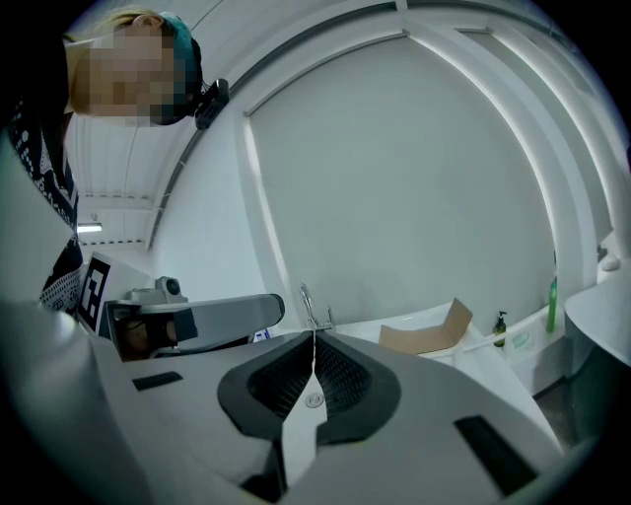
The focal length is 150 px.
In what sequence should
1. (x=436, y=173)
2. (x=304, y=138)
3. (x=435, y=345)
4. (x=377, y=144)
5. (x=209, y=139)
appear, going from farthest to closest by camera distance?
(x=209, y=139), (x=304, y=138), (x=377, y=144), (x=436, y=173), (x=435, y=345)

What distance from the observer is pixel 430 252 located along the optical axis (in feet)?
1.84

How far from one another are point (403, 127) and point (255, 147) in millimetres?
946

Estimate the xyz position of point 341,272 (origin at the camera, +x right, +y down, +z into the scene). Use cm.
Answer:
(12.7, 9.5, 73.1)

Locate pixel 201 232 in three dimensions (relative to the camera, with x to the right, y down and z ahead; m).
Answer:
(-0.824, -0.154, 0.917)

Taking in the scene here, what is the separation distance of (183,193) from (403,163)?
1698mm

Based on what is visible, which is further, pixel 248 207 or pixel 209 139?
pixel 209 139

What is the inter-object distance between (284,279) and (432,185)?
88.6 cm

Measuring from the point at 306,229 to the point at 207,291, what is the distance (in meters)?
0.85

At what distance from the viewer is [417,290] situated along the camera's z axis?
59.6 centimetres

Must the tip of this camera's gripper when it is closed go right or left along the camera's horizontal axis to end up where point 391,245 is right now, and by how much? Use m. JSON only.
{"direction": "right", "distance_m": 0.349}

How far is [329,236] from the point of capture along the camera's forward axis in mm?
741

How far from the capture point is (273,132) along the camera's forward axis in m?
0.83

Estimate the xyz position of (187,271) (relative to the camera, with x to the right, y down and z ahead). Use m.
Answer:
(-1.116, 0.158, 1.060)

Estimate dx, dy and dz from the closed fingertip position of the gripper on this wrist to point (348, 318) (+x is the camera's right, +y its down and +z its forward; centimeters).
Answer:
(17.6, 28.3, 62.6)

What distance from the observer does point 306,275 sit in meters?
0.81

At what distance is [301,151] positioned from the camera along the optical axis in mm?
764

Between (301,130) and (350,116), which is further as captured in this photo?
(301,130)

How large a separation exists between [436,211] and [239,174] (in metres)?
1.03

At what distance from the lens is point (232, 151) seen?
2.509ft

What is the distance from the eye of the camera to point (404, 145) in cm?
54.9

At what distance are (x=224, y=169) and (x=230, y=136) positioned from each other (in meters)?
0.26

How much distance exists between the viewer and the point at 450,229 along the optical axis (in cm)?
51.5

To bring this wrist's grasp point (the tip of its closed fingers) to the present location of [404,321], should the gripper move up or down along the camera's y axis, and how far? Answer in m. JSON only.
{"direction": "down", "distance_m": 0.174}

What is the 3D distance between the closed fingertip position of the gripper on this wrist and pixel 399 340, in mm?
436

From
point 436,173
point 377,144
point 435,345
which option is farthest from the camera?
point 377,144

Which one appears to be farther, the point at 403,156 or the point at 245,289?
the point at 245,289
